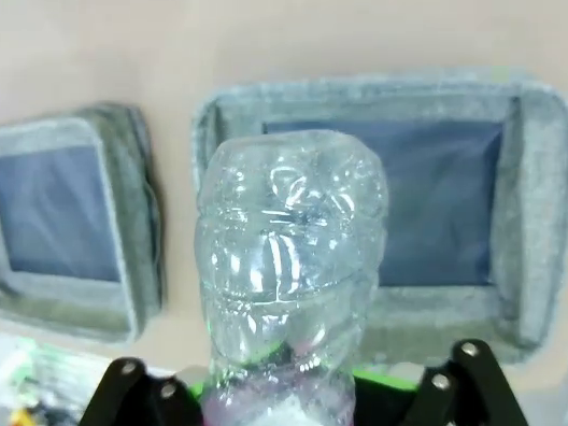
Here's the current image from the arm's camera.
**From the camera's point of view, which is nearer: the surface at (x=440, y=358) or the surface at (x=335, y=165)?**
the surface at (x=335, y=165)

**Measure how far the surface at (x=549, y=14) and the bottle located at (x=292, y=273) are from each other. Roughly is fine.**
35 centimeters

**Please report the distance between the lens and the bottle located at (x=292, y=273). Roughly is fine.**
10 centimeters

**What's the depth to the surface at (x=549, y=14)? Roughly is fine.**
27 centimeters

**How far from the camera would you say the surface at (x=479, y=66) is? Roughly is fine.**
30 centimeters

